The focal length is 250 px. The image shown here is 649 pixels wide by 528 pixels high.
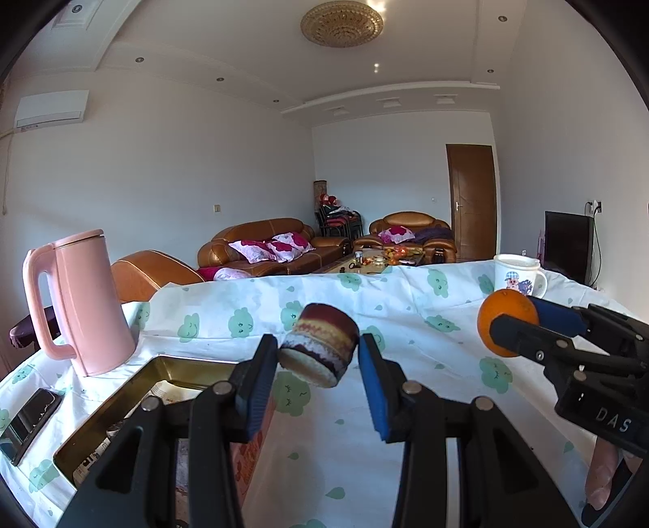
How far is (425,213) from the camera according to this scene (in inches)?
158.05

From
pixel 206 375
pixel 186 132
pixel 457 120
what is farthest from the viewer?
pixel 457 120

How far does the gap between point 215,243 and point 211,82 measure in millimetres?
2164

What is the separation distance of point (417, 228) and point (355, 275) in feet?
12.115

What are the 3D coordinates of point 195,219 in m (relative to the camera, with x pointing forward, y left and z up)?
(2.530, 1.393, 0.663)

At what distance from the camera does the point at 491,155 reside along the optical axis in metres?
3.201

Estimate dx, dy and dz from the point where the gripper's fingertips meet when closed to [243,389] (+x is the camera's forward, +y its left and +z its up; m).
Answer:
(-0.054, 0.025, -0.004)

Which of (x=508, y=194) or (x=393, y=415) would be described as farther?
(x=508, y=194)

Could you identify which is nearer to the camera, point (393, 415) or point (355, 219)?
point (393, 415)

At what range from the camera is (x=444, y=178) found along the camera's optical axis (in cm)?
371.9

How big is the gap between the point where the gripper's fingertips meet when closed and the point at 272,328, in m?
0.283

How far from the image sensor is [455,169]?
11.832ft

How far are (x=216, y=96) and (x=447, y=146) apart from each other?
3.815 m

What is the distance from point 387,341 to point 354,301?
0.113 meters

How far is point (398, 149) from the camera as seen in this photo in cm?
392.4

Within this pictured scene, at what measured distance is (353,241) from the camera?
13.359ft

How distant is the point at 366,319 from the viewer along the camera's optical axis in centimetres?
40.3

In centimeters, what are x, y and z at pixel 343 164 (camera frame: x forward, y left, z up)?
(446.2, -50.0, 220.7)

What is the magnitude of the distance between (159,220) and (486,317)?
2714mm

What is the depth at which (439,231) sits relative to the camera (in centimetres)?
345.6

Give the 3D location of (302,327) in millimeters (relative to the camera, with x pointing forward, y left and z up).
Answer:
(113, 7, -23)

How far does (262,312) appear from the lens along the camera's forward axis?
1.387ft

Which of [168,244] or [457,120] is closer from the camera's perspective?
[168,244]

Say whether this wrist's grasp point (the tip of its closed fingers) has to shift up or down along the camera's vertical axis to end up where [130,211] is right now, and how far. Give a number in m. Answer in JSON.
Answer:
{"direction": "up", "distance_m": 0.666}

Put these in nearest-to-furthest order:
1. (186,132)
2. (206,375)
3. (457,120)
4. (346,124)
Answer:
(206,375)
(186,132)
(457,120)
(346,124)

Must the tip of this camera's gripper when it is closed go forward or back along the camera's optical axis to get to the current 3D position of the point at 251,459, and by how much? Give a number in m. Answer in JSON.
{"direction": "forward", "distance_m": 0.021}

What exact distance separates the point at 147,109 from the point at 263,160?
2001 millimetres
